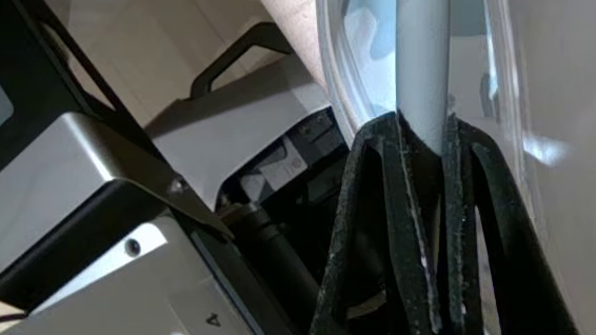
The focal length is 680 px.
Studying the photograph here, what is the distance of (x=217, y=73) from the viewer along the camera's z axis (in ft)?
2.99

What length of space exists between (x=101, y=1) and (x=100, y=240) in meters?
0.95

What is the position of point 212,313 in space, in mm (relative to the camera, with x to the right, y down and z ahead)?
(-53, 88, 416)

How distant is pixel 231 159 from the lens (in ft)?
2.91

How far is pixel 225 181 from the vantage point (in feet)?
2.95

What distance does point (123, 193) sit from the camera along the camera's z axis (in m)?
0.43

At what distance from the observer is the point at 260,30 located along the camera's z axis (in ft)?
2.88

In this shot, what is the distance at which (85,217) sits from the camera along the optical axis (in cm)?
44.1

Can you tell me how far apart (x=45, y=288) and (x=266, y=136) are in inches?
16.55

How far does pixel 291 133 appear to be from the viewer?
0.89 meters

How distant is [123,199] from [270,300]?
0.12 m

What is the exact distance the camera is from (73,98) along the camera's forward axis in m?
0.44

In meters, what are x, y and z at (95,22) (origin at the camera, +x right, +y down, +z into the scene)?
(-0.384, -0.273, 1.312)

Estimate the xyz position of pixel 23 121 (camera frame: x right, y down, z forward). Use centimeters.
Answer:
(-17.7, -3.0, 45.4)

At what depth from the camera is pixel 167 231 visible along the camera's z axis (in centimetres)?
43.3
